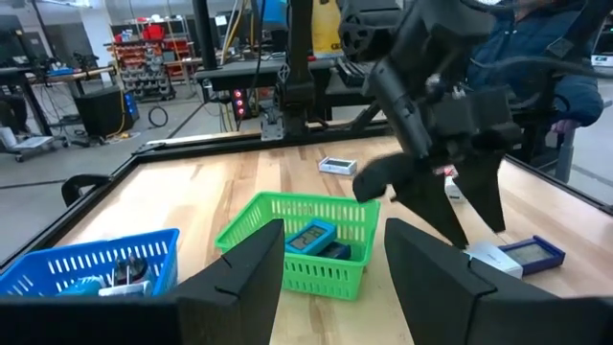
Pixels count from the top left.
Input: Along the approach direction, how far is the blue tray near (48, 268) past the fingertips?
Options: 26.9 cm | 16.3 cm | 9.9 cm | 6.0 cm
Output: 16.3 cm
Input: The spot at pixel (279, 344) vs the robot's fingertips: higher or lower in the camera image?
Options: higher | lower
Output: lower
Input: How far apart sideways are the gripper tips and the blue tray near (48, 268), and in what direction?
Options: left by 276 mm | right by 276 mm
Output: left by 276 mm
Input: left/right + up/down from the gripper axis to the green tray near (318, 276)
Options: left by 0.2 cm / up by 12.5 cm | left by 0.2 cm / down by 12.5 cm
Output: left by 0.2 cm / down by 12.5 cm
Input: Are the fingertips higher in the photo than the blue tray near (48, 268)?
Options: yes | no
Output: yes
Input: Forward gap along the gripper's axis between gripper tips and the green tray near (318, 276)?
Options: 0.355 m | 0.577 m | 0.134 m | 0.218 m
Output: 0.134 m
